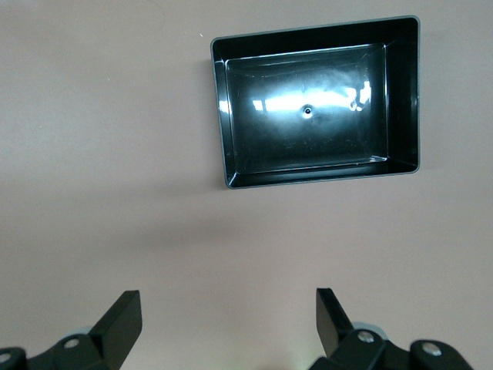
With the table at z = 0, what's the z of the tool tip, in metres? 0.441 m
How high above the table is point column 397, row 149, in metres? 0.037 m
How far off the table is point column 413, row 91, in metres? 0.083 m
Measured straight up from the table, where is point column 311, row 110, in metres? 0.000 m
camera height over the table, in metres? 0.591 m
